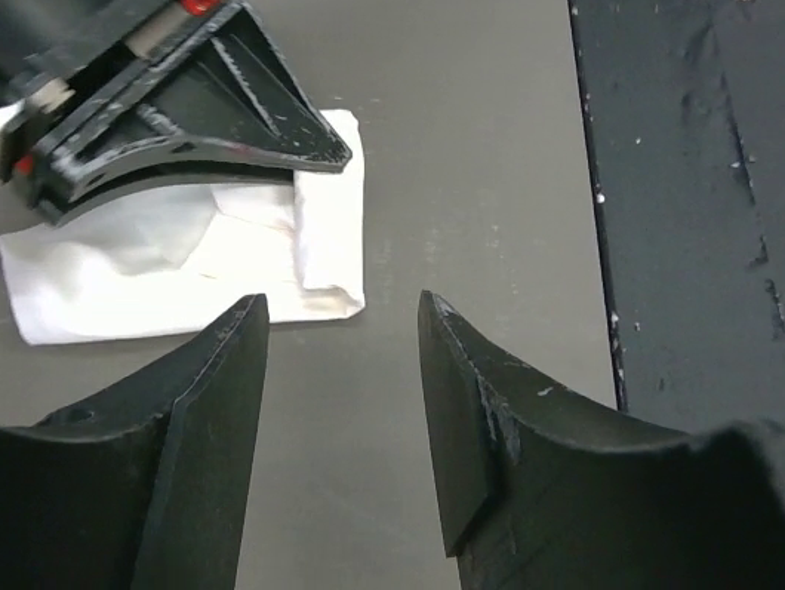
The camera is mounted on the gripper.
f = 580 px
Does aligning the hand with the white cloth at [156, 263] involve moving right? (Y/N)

N

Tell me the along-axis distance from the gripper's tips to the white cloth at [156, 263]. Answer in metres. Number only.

0.08

